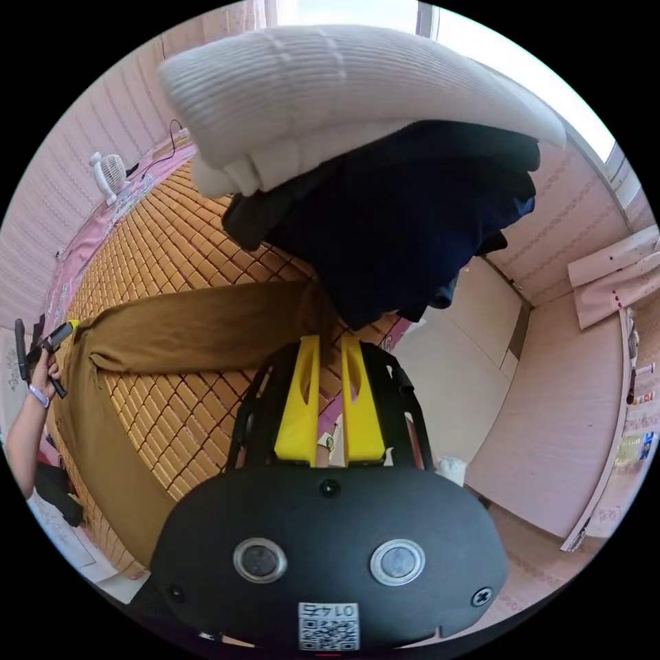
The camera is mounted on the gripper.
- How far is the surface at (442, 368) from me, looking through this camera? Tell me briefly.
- Looking through the camera, the surface at (442, 368) is about 93.2 centimeters away.
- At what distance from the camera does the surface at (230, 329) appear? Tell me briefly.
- The z-distance from the camera to the surface at (230, 329) is 23.9 centimeters.
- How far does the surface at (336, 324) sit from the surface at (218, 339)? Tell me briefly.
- The 3D distance between the surface at (218, 339) and the surface at (336, 324) comes to 16.2 centimeters.
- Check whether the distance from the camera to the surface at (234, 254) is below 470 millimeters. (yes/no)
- Yes.
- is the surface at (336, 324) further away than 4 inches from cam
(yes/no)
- Yes.
